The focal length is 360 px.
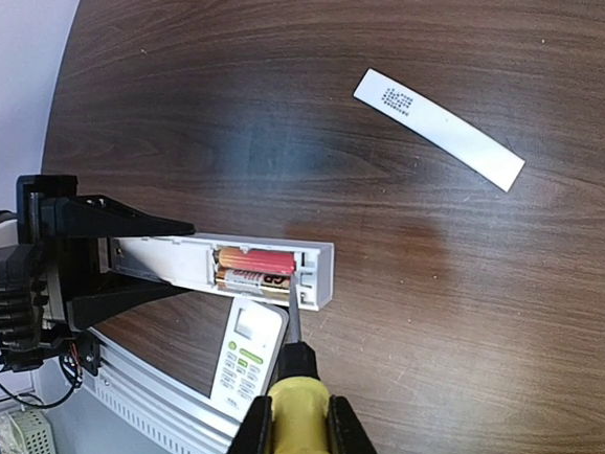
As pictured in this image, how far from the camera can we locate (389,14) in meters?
0.277

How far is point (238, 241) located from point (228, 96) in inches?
8.92

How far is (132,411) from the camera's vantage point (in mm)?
431

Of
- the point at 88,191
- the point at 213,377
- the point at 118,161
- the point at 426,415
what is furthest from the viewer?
the point at 88,191

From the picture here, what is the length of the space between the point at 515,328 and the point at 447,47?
23.8cm

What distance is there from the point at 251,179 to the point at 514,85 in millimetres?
252

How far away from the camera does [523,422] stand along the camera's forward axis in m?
0.233

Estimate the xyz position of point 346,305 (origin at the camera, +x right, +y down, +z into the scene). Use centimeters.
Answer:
(3.8, 6.8, 30.0)

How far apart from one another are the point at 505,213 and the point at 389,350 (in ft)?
0.482

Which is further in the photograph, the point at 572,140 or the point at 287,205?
the point at 287,205

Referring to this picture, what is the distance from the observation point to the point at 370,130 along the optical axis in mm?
289

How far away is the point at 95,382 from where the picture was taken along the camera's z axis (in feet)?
1.540

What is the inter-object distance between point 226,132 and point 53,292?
0.240m

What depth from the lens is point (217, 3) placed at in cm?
35.8

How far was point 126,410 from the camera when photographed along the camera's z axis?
43.8 centimetres

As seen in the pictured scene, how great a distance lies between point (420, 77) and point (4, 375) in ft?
2.993

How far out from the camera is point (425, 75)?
0.267 meters

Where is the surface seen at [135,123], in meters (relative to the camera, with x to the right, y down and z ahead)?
(-0.216, -0.133, 0.412)

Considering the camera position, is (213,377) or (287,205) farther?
(213,377)

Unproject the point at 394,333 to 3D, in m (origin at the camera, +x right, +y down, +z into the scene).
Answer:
(0.077, 0.089, 0.283)

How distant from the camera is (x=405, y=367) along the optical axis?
0.279 m

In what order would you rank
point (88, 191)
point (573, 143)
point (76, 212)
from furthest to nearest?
point (88, 191), point (573, 143), point (76, 212)
